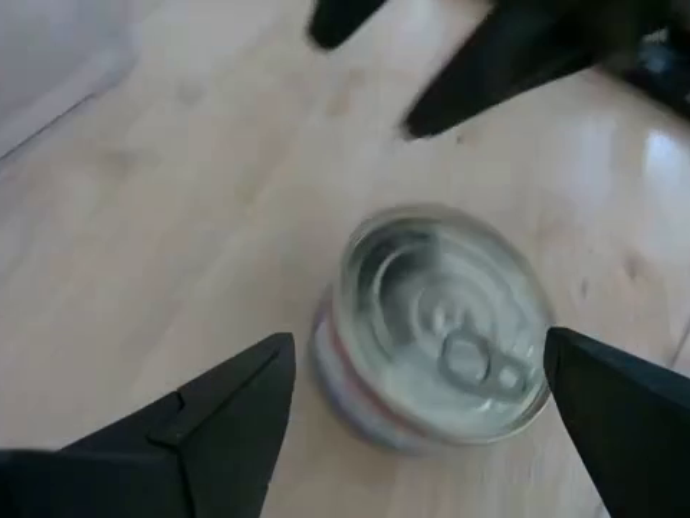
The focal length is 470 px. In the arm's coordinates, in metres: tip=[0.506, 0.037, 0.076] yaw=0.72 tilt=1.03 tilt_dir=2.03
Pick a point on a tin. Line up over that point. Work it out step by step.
Tin: at (437, 330)
Where the gripper would land: (322, 431)
Error right in the image ≈ 0.031 m
Error up in the image ≈ 0.030 m
Image right, in the arm's axes = (cos(yaw), sin(yaw)) = (cos(0.72), sin(0.72)) = (0.752, 0.659)
Image up, in the arm's axes = (-sin(yaw), cos(yaw)) = (-0.659, 0.752)
Move = error right * image right + error up * image up = 0.031 * (0.752, 0.659) + 0.030 * (-0.659, 0.752) = (0.004, 0.043) m
Target = tip + move = (0.506, 0.037) + (0.004, 0.043) = (0.510, 0.080) m
Length of the move = sqrt(0.004^2 + 0.043^2) = 0.043 m
Lined up before the move (within 0.02 m)? 0.043 >= 0.02, so no
